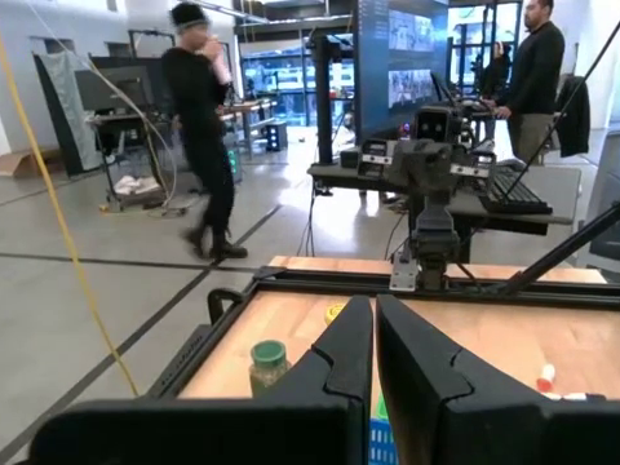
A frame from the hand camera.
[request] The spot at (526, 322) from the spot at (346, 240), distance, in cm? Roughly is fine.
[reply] About 262 cm
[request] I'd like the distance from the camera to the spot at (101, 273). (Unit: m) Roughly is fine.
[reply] About 3.16 m
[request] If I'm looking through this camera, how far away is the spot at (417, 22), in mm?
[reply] About 1327 mm
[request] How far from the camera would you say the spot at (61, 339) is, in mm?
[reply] About 2384 mm
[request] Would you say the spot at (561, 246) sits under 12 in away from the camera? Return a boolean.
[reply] False
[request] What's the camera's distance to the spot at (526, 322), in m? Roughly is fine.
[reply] About 0.72 m
